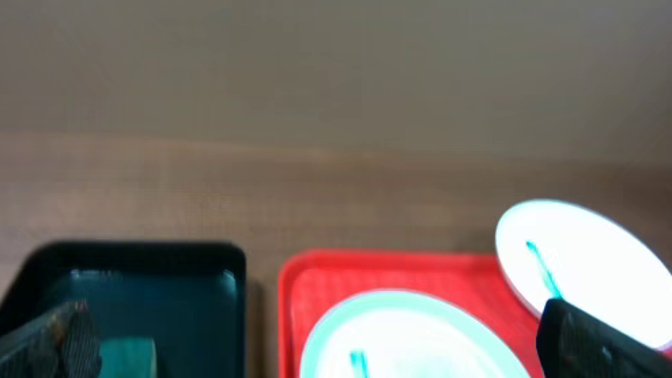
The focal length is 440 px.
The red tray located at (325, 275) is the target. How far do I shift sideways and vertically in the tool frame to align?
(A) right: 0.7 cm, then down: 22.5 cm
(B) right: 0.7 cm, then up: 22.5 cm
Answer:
(A) right: 0.7 cm, then down: 22.5 cm
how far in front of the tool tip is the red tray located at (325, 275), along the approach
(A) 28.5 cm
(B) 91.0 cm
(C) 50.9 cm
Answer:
(A) 28.5 cm
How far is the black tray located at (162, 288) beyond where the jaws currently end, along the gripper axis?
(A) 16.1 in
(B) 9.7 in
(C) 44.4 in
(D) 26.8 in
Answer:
(B) 9.7 in
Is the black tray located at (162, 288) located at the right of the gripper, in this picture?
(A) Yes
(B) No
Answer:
(B) No
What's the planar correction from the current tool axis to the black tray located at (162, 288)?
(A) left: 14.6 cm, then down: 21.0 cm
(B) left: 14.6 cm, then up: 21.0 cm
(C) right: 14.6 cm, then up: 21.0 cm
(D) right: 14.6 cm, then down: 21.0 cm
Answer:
(A) left: 14.6 cm, then down: 21.0 cm
